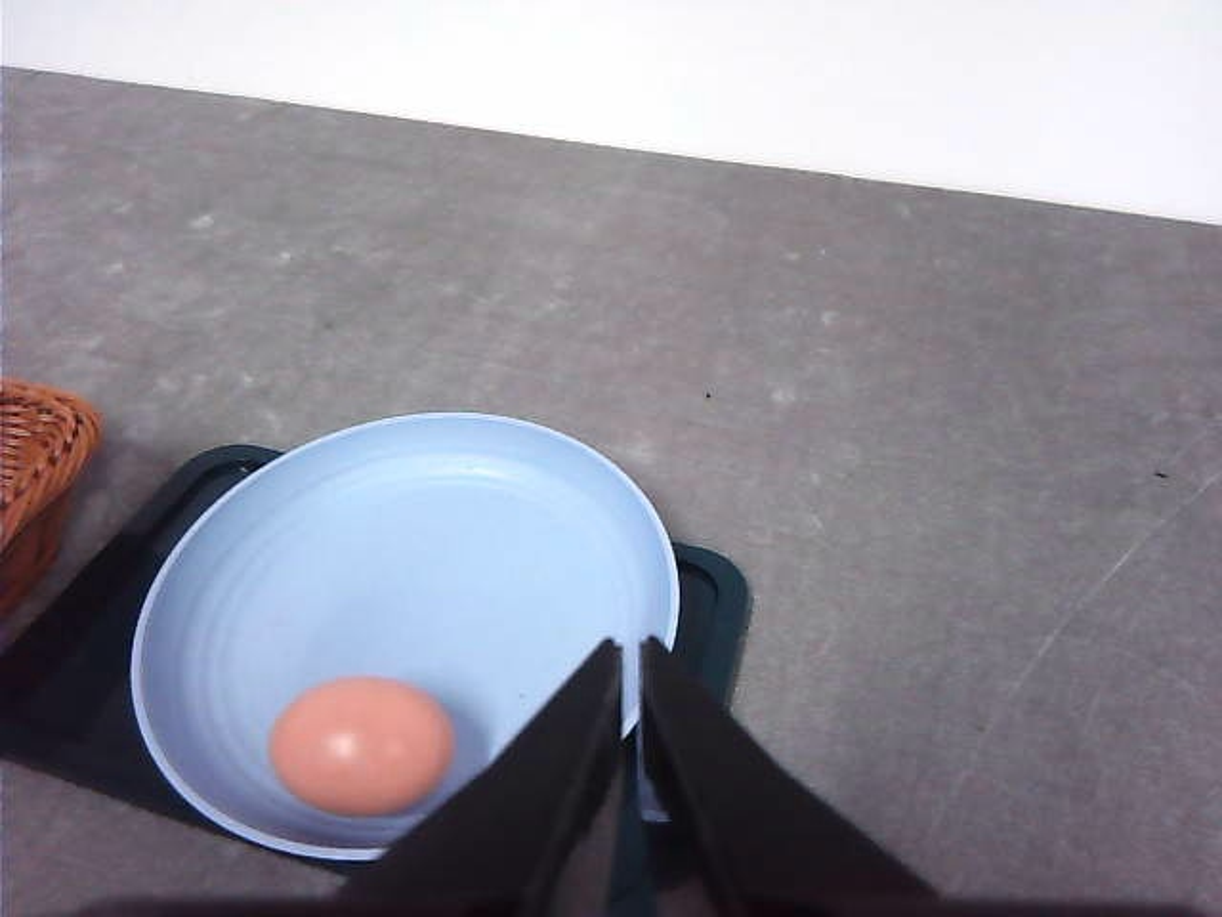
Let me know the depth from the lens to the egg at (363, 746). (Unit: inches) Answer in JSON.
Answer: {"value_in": 10.9}
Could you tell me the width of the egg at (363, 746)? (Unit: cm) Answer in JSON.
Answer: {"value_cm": 5.9}
